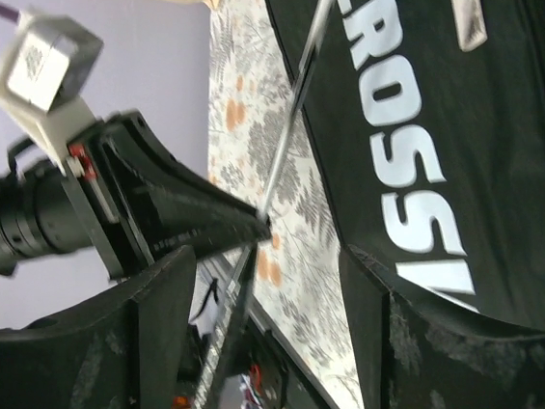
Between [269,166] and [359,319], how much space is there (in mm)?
329

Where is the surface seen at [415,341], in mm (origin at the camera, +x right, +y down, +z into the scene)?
(28, 27, 73)

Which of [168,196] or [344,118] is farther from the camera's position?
[344,118]

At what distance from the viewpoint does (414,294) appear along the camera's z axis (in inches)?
3.68

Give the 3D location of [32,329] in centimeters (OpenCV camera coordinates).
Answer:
(-4.4, 2.3, 6.8)

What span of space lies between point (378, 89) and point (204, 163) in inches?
20.03

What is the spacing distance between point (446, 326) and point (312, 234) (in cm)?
28.7

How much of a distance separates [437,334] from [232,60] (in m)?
0.52

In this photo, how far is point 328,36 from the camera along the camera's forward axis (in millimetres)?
299

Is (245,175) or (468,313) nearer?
(468,313)

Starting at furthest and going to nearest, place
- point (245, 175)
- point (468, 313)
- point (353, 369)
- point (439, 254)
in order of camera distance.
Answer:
point (245, 175) > point (353, 369) > point (439, 254) > point (468, 313)

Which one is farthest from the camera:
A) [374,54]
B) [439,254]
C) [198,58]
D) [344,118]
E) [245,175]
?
[198,58]

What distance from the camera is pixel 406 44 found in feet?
0.75

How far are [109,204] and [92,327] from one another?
158 mm

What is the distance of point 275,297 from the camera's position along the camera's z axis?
44.3 centimetres

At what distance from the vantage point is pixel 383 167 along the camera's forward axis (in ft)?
0.83

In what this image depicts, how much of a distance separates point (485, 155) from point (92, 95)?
1.995ft

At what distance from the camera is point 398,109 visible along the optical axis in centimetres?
23.8

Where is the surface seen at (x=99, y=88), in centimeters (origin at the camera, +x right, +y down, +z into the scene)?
(-28.4, -19.1, 61.7)

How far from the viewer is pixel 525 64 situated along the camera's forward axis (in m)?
0.16

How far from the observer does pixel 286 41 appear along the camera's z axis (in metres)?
0.35

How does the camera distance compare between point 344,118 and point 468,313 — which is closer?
point 468,313

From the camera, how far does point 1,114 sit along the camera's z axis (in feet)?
1.87
